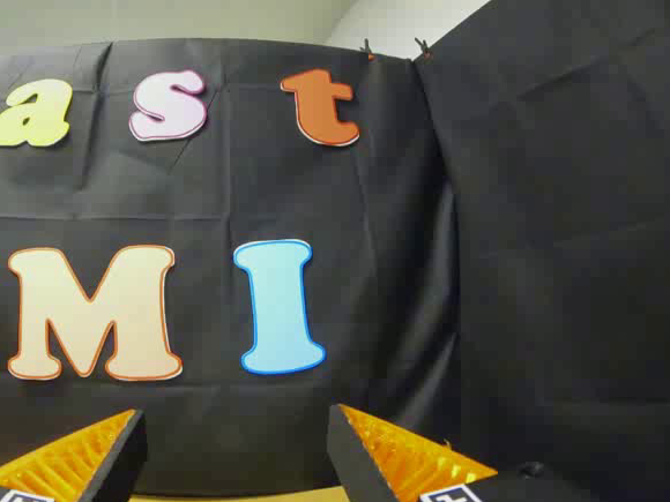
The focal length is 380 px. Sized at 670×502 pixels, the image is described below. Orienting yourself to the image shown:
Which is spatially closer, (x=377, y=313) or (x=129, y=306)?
(x=129, y=306)

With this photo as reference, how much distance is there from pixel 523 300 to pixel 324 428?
52.4 centimetres

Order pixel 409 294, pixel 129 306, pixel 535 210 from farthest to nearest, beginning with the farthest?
pixel 409 294 > pixel 535 210 > pixel 129 306

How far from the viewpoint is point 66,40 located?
163.6 centimetres

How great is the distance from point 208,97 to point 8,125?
0.533 meters

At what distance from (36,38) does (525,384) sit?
318.7cm

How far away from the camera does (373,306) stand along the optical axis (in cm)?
80.2

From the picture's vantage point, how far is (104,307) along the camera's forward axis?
605mm

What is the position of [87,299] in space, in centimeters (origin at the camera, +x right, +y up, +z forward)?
(-47.1, -11.1, 59.1)

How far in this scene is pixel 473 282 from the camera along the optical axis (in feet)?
2.852

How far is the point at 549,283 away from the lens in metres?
0.682

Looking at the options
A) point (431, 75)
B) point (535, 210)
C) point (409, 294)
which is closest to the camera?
point (535, 210)

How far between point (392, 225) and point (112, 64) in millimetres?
885

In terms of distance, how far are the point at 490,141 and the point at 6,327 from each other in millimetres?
1183

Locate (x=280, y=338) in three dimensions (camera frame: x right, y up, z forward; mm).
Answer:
(-105, -201, 721)

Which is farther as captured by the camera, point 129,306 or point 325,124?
point 325,124

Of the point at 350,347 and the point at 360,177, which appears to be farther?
the point at 360,177

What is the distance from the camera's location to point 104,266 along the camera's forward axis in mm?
624

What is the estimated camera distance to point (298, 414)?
69.3 cm

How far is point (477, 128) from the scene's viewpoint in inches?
33.91

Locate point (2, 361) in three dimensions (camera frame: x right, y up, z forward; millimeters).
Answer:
(-635, -262, 478)

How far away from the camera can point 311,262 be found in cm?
78.7

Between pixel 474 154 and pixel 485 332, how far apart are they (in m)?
0.489
